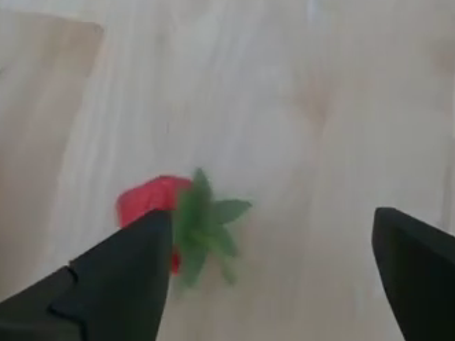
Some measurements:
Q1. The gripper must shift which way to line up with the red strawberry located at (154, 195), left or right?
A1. left

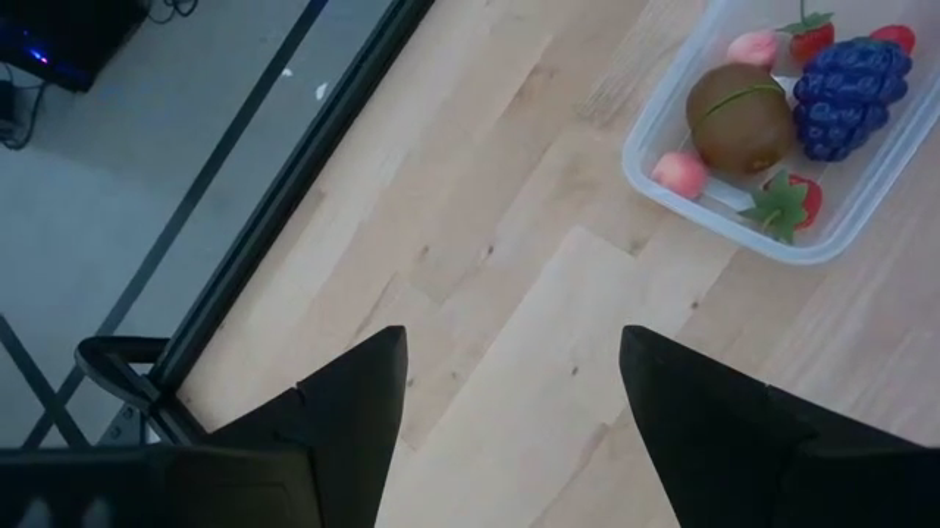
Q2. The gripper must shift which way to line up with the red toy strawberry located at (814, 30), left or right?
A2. right

